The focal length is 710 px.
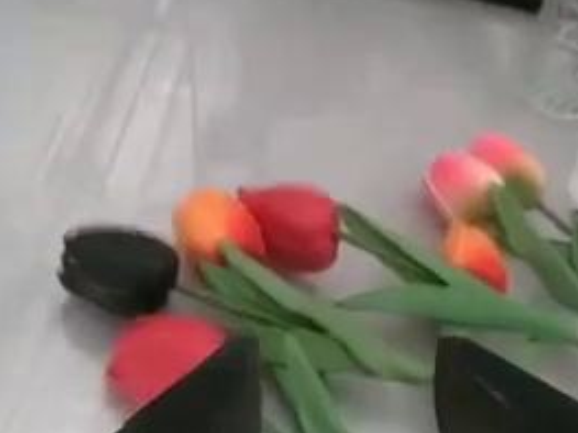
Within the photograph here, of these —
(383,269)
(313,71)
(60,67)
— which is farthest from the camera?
(313,71)

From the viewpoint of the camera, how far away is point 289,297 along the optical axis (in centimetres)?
27.6

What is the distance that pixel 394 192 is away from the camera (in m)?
0.384

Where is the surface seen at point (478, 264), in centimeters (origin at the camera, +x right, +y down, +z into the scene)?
(8.2, 2.1, 31.0)

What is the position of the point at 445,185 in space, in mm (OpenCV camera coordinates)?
(78, -15, 360)

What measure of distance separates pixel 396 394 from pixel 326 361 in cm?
3.7

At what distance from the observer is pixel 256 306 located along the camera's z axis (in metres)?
0.279

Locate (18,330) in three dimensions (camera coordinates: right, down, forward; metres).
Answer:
(-0.105, 0.045, 0.274)

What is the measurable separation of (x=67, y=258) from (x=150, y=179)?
0.091 meters

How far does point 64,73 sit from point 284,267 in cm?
18.8

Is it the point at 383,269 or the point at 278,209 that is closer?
the point at 278,209

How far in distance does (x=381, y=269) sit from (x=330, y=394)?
0.077 m

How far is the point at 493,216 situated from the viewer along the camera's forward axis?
347 mm

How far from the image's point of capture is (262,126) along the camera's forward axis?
0.403 m

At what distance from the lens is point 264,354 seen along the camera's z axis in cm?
27.0

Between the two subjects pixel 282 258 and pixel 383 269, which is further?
pixel 383 269

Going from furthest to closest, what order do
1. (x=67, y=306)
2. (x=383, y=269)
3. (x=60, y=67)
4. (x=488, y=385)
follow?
1. (x=60, y=67)
2. (x=383, y=269)
3. (x=67, y=306)
4. (x=488, y=385)

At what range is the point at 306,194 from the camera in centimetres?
30.3

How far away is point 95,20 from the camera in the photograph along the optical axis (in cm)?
45.1

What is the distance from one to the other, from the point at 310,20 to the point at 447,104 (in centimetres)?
11.8

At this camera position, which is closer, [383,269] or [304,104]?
[383,269]

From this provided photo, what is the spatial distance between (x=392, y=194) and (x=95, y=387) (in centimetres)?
19.1

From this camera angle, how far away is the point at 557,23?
453 millimetres
